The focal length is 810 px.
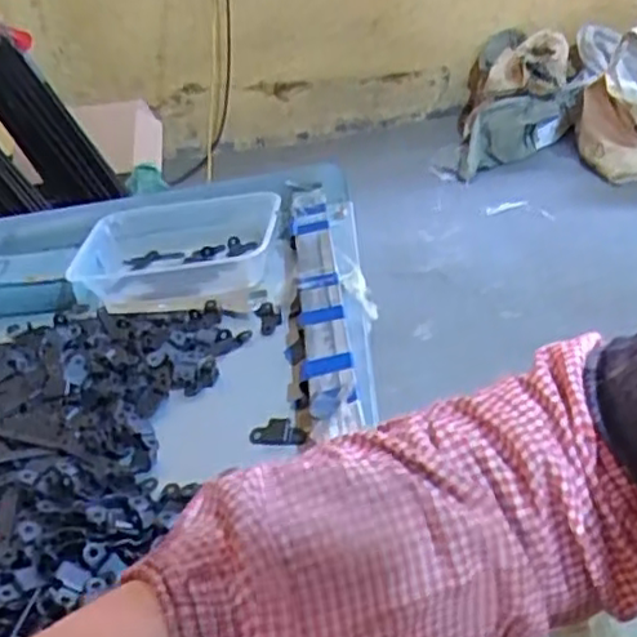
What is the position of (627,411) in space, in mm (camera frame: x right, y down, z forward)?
(128, 39, 332)

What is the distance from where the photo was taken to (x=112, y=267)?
71.7 centimetres

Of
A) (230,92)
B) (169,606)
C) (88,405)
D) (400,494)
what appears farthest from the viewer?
(230,92)

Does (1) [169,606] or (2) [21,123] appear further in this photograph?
(2) [21,123]

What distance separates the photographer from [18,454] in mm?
499

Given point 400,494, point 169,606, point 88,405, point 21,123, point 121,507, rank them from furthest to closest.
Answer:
point 21,123 > point 88,405 > point 121,507 > point 400,494 > point 169,606

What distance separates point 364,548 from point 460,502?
1.79 inches

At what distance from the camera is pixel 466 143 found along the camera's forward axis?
8.315ft

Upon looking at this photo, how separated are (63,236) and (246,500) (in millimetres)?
511

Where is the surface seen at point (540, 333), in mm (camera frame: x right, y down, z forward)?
(574, 38, 2070)

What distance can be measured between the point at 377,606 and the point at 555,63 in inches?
102.15

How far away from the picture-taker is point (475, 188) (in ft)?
8.013

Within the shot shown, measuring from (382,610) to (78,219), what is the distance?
537 millimetres

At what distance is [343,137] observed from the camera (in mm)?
2880

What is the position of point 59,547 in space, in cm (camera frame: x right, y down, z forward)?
(-13.0, 11.5, 42.3)

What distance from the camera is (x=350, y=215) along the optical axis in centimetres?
70.9

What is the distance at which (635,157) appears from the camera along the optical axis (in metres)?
2.362

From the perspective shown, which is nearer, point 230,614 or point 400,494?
point 230,614

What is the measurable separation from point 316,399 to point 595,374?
6.89 inches

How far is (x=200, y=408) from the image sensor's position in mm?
531

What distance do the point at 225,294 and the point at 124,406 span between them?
0.145m

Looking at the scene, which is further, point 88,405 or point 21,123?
point 21,123

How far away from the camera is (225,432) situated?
0.504 metres
